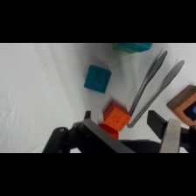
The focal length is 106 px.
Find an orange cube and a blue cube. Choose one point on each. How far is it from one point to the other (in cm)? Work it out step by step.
Orange cube: pixel (115, 117), depth: about 28.8 cm
Blue cube: pixel (97, 79), depth: about 25.8 cm
Difference in the image plane: about 11.1 cm
Depth difference = 28.8 - 25.8 = 3.0 cm
Distance = sqrt(difference in the image plane^2 + depth difference^2) = sqrt(11.1^2 + 3.0^2) = 11.5 cm
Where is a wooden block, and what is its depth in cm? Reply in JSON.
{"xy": [185, 105], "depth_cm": 28.2}
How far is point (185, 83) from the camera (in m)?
0.30
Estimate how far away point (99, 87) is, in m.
0.26
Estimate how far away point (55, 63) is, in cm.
29.6
